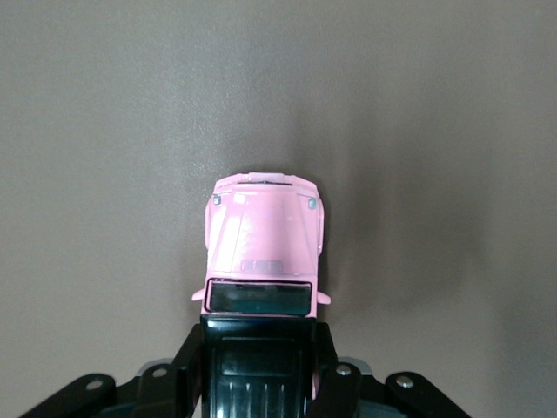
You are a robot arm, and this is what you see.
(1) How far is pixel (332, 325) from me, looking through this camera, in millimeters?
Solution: 173
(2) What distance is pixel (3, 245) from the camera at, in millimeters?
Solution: 168
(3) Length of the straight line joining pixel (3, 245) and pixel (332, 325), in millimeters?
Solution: 170
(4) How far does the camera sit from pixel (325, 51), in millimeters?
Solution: 153
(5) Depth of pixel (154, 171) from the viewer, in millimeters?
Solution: 162
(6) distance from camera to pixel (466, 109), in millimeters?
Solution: 157
